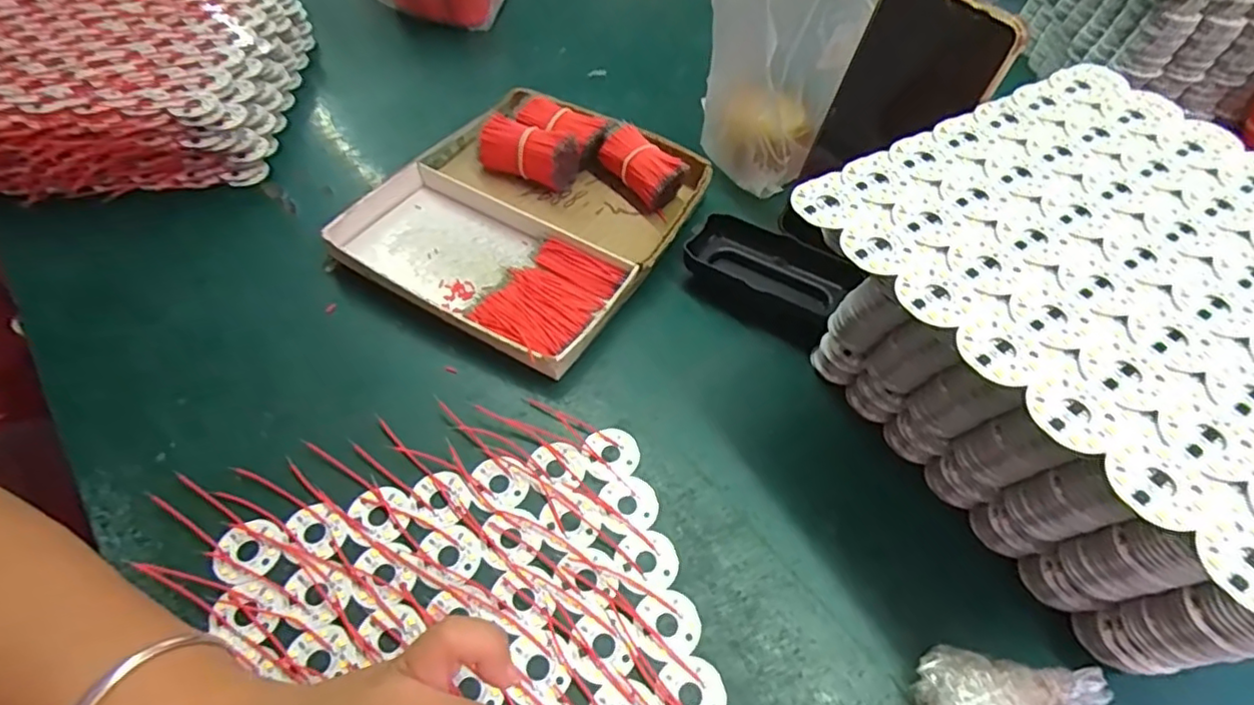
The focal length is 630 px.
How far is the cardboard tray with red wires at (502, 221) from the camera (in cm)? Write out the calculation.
Edge pixels: (320, 233), (711, 166)
Real span ≈ 27.2 cm
Apparent span = sqrt((711 - 320)^2 + (233 - 166)^2) = 397 px
Depth = focal length * real span / apparent span = 630 * 27.2 / 397 = 43.2 cm
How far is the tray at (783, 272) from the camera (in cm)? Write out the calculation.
Edge pixels: (692, 237), (834, 311)
Real span ≈ 10.4 cm
Apparent span = sqrt((834 - 692)^2 + (311 - 237)^2) = 160 px
Depth = focal length * real span / apparent span = 630 * 10.4 / 160 = 41.0 cm
